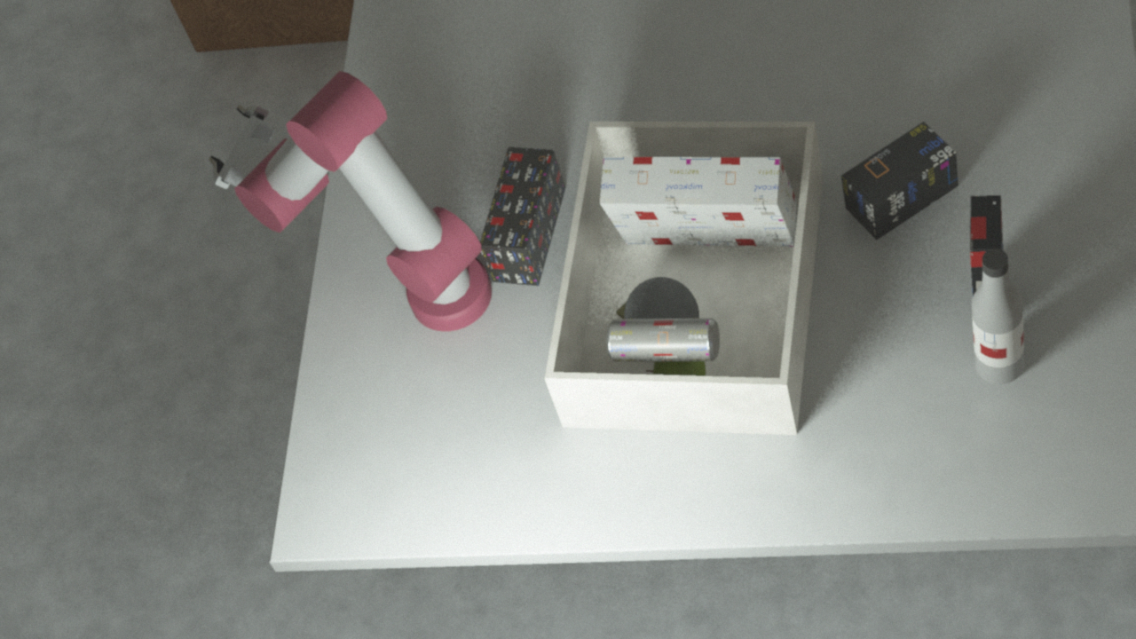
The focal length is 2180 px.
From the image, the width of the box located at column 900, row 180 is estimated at 0.3 ft.
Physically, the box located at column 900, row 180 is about 0.5 ft in length.
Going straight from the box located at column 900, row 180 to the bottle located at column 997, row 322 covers 1.0 ft.
